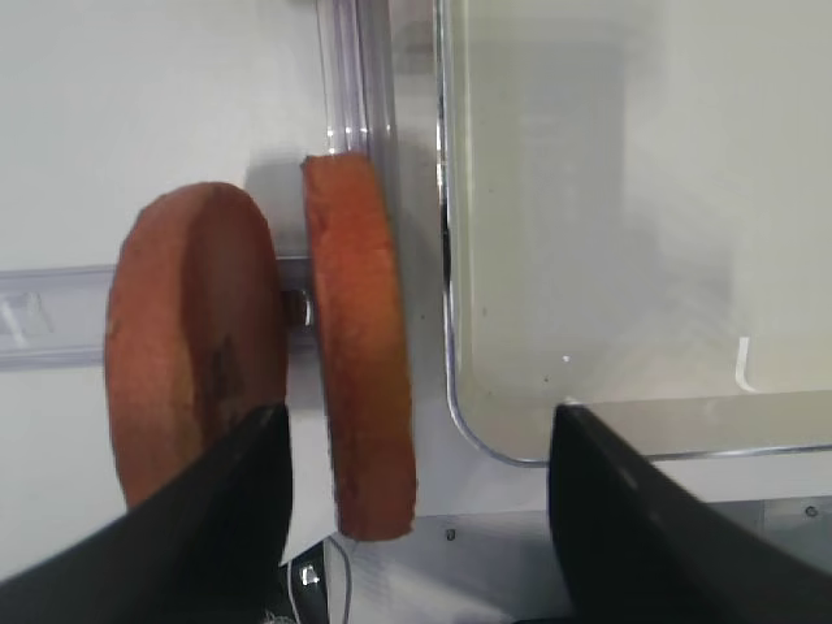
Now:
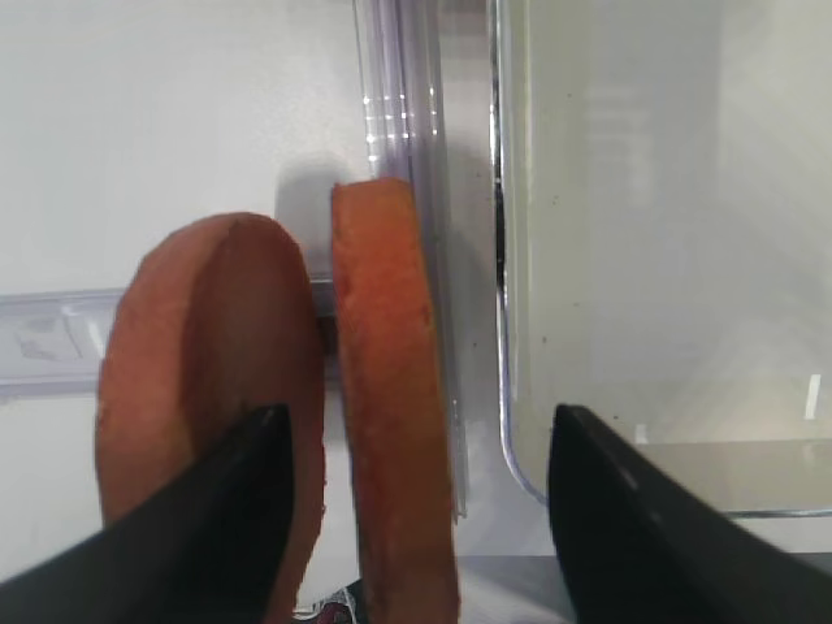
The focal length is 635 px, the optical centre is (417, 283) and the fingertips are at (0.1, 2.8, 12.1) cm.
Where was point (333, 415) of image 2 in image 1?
[295, 381]
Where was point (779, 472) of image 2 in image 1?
[685, 422]
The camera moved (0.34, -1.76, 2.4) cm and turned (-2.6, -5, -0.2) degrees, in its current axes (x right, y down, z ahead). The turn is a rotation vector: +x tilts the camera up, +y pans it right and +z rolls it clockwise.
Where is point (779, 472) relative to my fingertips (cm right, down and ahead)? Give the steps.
Match in image 1: (685, 422)
Lens distortion: small
With the camera's turn undone = (685, 422) rotated by (2.6, 5, 0.2) degrees = (750, 398)
Disparity in y = 398 - 472 = -74 px
Pixels from centre = 398 - 283 = 115 px
Depth = (focal length * move down - pixels from centre * move ahead) / disparity = (635 * (-1.76) - 115 * 2.4) / (-74) = (-1117.6 - 276) / (-74) = -1393.6 / (-74) = 18.8 cm
Right of the camera: about 10.5 cm
Down from the camera: about 5.6 cm
From the fingertips = (right, down, depth) - fingertips = (10.5, 5.6, 18.8) - (0.1, 2.8, 12.1) = (10.4, 2.8, 6.7) cm
If I closed now, would that point be between the fingertips? no
